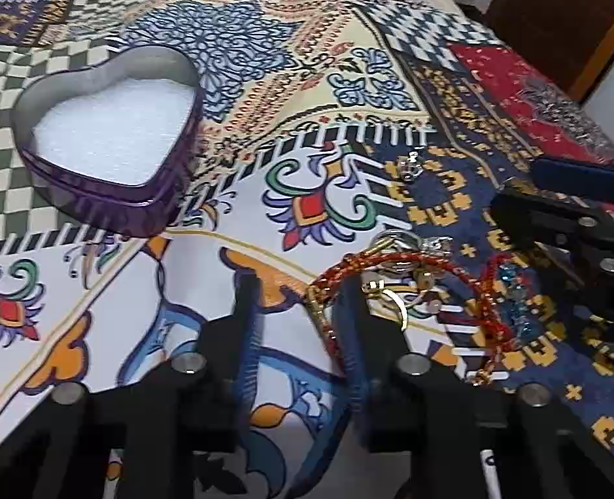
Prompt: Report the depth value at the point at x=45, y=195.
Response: About 16.1cm.

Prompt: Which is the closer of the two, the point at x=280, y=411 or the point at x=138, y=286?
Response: The point at x=280, y=411, by the look of it.

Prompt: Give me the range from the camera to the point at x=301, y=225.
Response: It's roughly 14.7cm from the lens.

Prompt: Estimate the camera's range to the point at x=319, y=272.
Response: It's 13.8cm away.

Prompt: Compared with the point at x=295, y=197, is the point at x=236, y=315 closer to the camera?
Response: yes

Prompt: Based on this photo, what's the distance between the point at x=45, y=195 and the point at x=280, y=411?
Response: Roughly 14.6cm.

